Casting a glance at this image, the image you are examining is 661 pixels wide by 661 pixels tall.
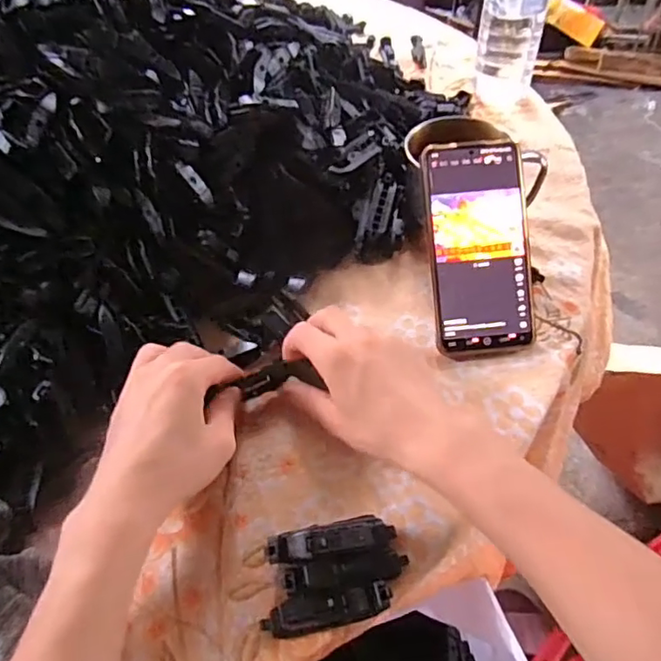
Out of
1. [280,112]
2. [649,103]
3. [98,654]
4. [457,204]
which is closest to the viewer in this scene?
[98,654]

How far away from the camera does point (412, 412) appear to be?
1.150 feet

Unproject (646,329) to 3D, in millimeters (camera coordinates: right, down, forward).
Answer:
(782, -3, 1388)

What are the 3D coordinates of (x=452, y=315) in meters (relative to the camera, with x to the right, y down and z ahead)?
(0.096, -0.012, 0.441)

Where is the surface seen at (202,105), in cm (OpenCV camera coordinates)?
(-10.8, -19.0, 47.5)

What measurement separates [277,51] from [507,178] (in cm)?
24.4

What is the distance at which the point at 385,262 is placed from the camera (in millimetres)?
517

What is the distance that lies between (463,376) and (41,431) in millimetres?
307

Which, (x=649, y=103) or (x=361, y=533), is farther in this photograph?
(x=649, y=103)

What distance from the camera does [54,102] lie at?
1.465 ft

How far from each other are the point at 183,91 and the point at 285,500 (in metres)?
0.345

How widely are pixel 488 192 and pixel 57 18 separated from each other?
39.7cm

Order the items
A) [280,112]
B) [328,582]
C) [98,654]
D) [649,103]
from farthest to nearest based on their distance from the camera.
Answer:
[649,103] → [280,112] → [328,582] → [98,654]

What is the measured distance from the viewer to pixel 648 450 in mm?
885

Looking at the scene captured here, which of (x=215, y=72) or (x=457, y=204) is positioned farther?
(x=215, y=72)

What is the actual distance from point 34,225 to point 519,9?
52.1 centimetres

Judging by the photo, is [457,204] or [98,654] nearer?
[98,654]

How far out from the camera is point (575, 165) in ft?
1.971

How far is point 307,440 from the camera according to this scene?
1.332 feet

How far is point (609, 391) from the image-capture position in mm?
826

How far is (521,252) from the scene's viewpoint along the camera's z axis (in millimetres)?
440

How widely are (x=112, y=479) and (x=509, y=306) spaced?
31.0cm

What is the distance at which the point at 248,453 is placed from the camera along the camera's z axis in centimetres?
40.2
